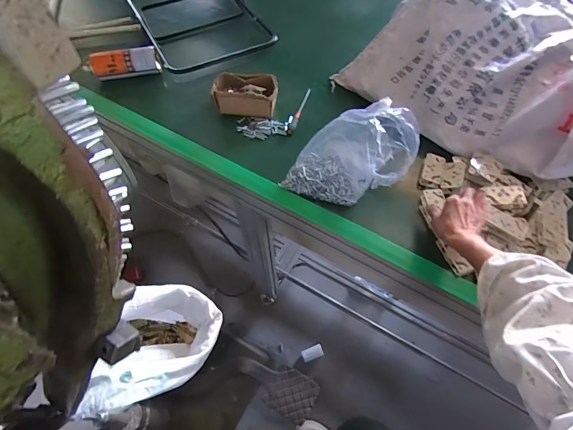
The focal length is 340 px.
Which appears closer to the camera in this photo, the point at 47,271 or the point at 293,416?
the point at 47,271

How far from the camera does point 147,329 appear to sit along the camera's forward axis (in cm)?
61.1

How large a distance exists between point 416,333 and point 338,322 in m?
0.303

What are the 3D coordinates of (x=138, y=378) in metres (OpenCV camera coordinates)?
(-0.184, 0.204, 0.435)

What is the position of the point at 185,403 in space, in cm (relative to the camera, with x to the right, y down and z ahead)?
(-31.7, 59.5, 109.6)

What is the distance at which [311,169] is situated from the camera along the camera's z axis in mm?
739

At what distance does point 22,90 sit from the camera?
0.121 metres

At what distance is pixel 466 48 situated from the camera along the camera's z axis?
78.5 cm

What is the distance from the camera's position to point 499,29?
0.788 m

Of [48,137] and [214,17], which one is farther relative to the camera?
[214,17]

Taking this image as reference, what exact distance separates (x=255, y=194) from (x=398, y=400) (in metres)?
1.045

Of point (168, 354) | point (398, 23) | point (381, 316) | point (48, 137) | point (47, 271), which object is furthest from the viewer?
point (381, 316)

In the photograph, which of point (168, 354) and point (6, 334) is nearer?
point (6, 334)

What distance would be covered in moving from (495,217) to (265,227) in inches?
20.77

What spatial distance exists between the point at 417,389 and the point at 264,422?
57.8cm

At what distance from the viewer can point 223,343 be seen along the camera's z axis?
3.923ft

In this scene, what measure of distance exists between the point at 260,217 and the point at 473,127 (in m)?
0.540

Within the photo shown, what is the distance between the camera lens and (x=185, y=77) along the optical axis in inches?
37.35

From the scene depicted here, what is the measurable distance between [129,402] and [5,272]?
29.9 cm

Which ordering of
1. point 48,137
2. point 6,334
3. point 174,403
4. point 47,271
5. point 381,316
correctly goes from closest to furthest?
point 48,137
point 6,334
point 47,271
point 174,403
point 381,316

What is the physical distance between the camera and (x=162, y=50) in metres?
0.999

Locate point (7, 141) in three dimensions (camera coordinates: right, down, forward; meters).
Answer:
(-0.103, -0.027, 0.131)

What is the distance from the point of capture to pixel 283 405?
1.130 meters
